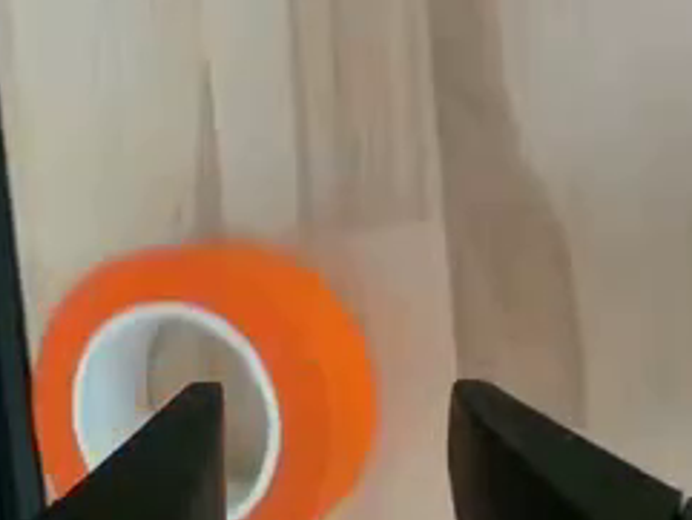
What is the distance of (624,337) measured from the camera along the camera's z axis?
16.2cm

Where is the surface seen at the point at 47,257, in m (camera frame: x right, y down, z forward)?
(-0.065, -0.001, 0.199)

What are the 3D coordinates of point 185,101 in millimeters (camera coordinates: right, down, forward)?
(-32, -31, 184)

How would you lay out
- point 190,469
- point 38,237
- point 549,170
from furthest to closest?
point 38,237, point 549,170, point 190,469

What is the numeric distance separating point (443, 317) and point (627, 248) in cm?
3.4

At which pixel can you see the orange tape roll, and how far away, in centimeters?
(325, 389), 15.9 centimeters

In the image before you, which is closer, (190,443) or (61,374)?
(190,443)

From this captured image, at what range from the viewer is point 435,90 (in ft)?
0.551

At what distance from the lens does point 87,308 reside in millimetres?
171

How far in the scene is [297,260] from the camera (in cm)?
18.0

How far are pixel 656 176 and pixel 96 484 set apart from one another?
11.3 cm

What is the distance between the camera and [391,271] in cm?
17.4

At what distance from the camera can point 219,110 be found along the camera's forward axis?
18.1 cm

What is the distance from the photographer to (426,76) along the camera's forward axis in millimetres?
168

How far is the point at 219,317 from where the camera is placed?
16.1 cm

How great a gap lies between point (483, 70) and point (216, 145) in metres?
0.053

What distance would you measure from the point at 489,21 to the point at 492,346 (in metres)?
0.056

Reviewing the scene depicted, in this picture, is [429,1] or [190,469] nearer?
[190,469]
